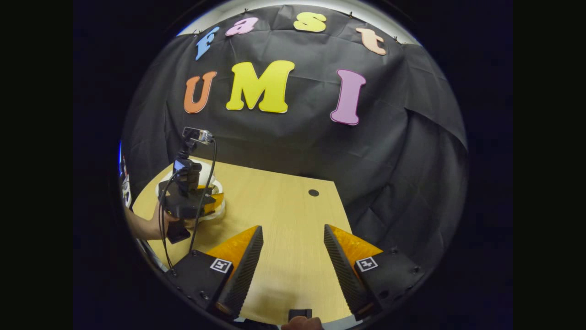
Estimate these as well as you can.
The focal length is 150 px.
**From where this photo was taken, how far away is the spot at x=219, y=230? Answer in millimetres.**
432

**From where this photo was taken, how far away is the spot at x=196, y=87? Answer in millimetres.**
650

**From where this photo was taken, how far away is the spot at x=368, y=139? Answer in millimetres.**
732

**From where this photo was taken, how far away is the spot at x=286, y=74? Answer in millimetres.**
567

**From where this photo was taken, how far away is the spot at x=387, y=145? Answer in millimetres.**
737

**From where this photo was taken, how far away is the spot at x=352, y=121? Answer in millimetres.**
665

